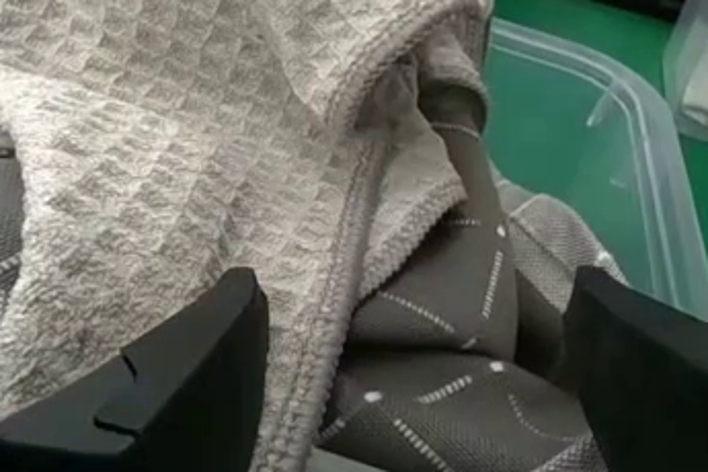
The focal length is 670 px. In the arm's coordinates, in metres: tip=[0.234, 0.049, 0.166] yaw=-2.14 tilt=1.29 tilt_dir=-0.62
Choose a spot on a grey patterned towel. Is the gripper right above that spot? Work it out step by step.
Grey patterned towel: pixel (481, 368)
Going straight down, the gripper lands at: (383, 400)
Gap right in the picture: about 0.024 m
Gap up in the picture: about 0.015 m
Picture right, in the arm's axes = (cos(yaw), sin(yaw)) = (cos(-2.14), sin(-2.14)) = (-0.539, -0.842)
Picture up, in the arm's axes = (-sin(yaw), cos(yaw)) = (0.842, -0.539)
Move = gap right * picture right + gap up * picture up = 0.024 * (-0.539, -0.842) + 0.015 * (0.842, -0.539) = (0.000, -0.028) m
Goal = tip + move = (0.234, 0.049) + (0.000, -0.028) = (0.234, 0.021) m
Distance to move = sqrt(0.000^2 + (-0.028)^2) = 0.028 m
Lined up (within 0.02 m)? 0.028 >= 0.02, so no
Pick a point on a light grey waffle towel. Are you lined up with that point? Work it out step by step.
Light grey waffle towel: pixel (163, 58)
Going straight down, the gripper lands at: (383, 400)
Gap right in the picture: about -0.055 m
Gap up in the picture: about 0.063 m
Picture right, in the arm's axes = (cos(yaw), sin(yaw)) = (cos(-2.14), sin(-2.14)) = (-0.539, -0.842)
Picture up, in the arm's axes = (-sin(yaw), cos(yaw)) = (0.842, -0.539)
Move = gap right * picture right + gap up * picture up = -0.055 * (-0.539, -0.842) + 0.063 * (0.842, -0.539) = (0.083, 0.012) m
Goal = tip + move = (0.234, 0.049) + (0.083, 0.012) = (0.317, 0.061) m
Distance to move = sqrt(0.083^2 + 0.012^2) = 0.084 m
Lined up (within 0.02 m)? 0.084 >= 0.02, so no
